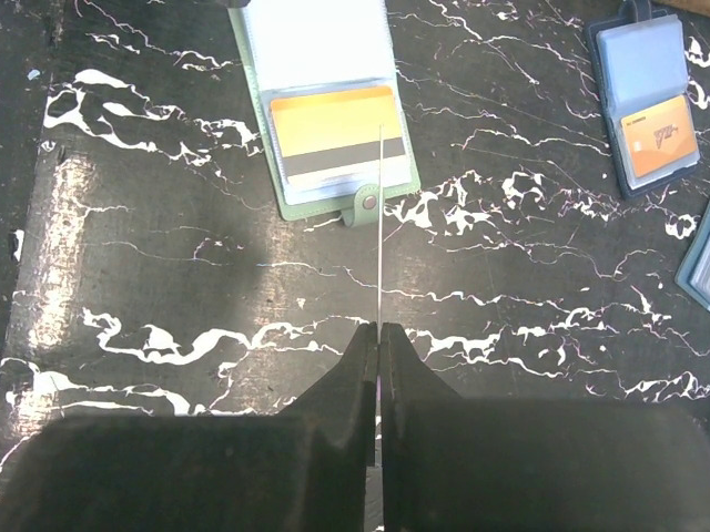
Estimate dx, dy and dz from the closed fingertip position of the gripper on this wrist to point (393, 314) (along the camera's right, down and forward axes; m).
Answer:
(0.020, 0.015, 0.205)

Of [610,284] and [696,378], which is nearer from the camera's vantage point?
[610,284]

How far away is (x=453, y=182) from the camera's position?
1.195ft

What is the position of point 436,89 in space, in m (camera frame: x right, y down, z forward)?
(0.061, -0.132, 0.357)

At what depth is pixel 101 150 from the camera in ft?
0.954

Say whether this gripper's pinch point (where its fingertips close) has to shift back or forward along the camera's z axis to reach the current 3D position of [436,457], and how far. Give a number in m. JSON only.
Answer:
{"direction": "back", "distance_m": 0.115}

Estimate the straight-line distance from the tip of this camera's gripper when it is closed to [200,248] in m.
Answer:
0.195

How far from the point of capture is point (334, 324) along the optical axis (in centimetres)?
34.0

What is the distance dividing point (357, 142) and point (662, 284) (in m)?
0.332

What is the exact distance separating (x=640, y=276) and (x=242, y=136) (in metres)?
0.372

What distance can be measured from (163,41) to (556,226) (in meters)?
0.320

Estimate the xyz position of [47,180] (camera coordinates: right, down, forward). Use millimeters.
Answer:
(-174, -49, 283)

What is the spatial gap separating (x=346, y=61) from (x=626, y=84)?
252 millimetres

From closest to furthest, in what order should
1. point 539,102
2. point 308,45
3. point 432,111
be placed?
point 308,45
point 432,111
point 539,102

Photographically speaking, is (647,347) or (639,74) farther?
(647,347)

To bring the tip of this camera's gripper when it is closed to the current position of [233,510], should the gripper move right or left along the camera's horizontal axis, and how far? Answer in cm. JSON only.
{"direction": "left", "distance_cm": 1.6}

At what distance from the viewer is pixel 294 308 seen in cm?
33.1

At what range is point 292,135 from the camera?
1.030 ft

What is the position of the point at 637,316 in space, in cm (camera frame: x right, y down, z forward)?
(26.6, 4.7, 43.4)

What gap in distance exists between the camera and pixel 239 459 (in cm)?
3.2

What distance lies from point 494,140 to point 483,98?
3.3cm

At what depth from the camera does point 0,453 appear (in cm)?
28.2

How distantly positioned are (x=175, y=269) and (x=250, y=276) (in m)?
0.045

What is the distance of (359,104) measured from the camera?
32.8cm

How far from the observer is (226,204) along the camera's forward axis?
31.4 cm

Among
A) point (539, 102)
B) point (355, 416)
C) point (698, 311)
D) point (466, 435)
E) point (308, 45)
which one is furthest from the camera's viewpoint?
point (698, 311)
